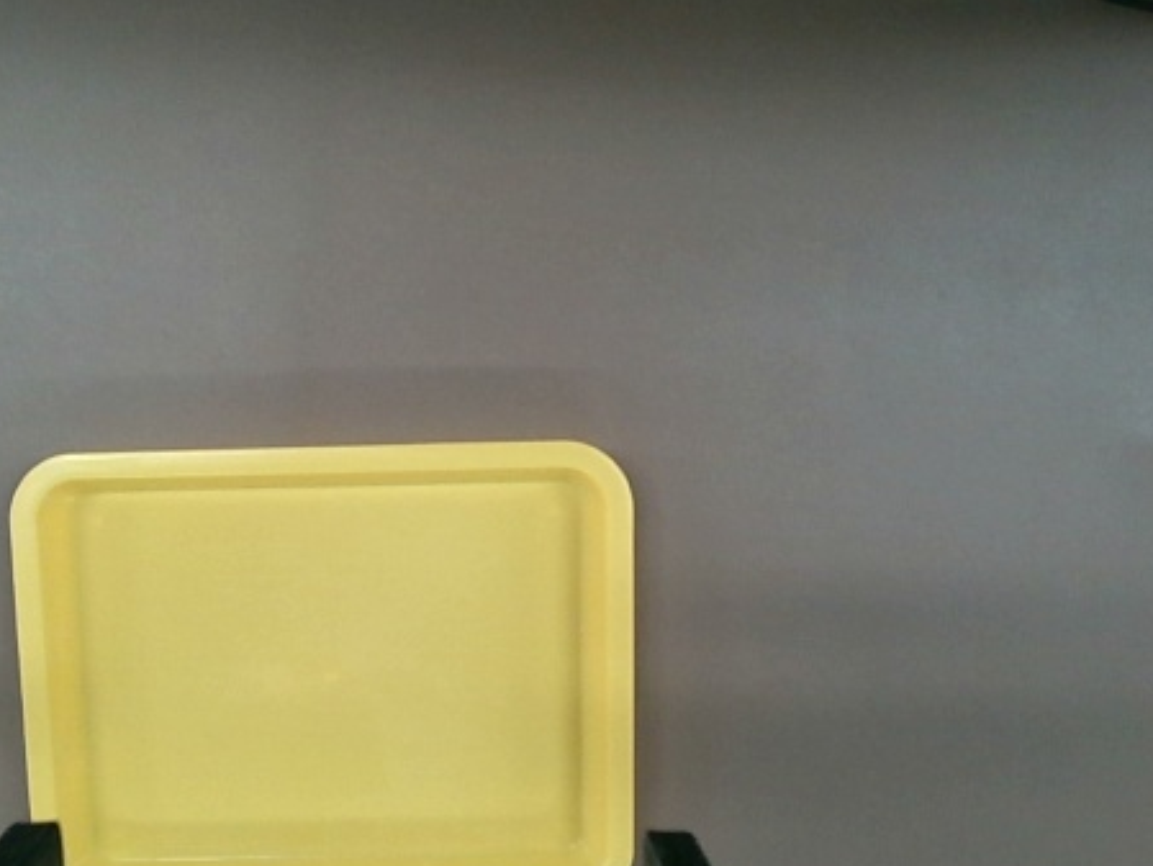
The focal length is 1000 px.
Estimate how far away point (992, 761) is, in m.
0.57
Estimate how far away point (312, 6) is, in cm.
53.0
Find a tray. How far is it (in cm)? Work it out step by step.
Position in the image: (329, 679)
Opposite edges: (23, 691), (629, 675)
Size in pixels = √((629 - 23)² + (691 - 675)²) = 606 px
True size ≈ 32.8 cm
Depth = focal length × true size / size in pixels = 1000 × 32.8 / 606 = 54.1 cm
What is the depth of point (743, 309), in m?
0.54
